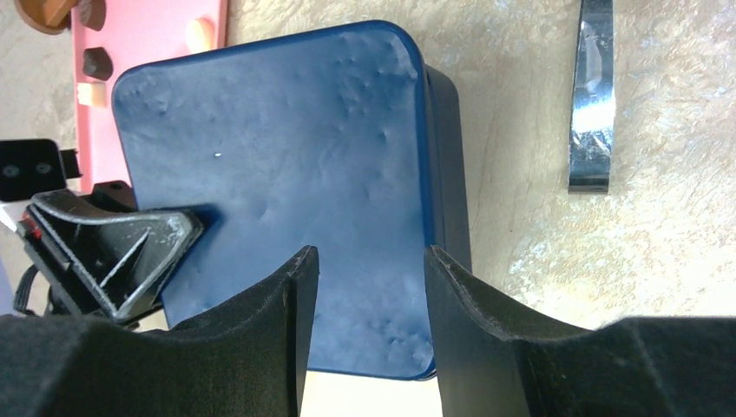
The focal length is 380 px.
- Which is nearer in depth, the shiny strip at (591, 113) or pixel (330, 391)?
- The shiny strip at (591, 113)
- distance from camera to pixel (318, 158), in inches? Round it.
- 7 in
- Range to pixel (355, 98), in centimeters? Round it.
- 17 cm
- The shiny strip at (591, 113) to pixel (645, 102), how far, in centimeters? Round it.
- 3 cm
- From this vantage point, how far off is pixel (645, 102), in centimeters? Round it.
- 19 cm
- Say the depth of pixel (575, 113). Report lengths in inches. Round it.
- 7 in
